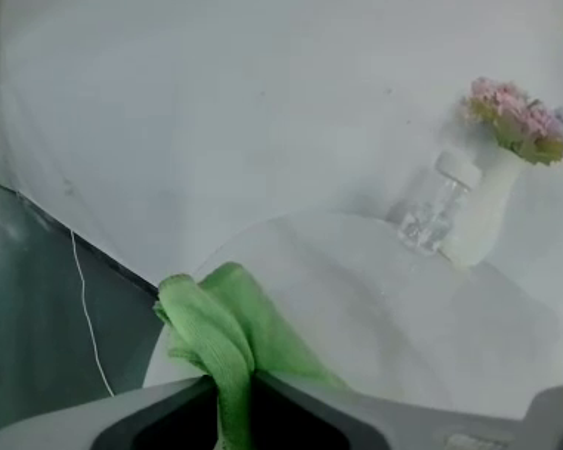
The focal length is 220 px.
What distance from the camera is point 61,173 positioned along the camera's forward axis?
82.1 centimetres

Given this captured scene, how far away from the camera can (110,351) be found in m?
0.658

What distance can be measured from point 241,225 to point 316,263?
41.1 cm

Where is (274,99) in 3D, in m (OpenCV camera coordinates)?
(-0.009, -0.272, 0.467)

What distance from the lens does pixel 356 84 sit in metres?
0.412

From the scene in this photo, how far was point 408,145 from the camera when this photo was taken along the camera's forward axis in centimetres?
42.4

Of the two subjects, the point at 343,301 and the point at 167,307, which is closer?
the point at 167,307

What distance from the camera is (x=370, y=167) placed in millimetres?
462

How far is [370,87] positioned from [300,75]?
0.136 metres

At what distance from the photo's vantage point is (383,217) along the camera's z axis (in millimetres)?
486

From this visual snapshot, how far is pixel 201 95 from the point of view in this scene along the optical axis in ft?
1.656

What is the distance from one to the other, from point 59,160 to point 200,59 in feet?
3.097

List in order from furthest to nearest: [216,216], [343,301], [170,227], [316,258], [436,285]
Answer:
[170,227], [216,216], [436,285], [316,258], [343,301]

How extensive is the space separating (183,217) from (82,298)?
776 millimetres

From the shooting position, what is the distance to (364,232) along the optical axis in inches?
12.93

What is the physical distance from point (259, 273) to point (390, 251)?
207 millimetres

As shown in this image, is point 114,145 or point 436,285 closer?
point 436,285

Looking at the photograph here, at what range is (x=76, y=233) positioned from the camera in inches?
38.94

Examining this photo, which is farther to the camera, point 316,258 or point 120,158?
point 120,158

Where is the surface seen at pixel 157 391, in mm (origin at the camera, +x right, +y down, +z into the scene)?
(-48, 67, 65)

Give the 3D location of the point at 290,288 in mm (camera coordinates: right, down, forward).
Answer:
(8, 53, 183)

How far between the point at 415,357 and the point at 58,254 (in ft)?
5.392

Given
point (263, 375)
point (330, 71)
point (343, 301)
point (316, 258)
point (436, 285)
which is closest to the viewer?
point (263, 375)
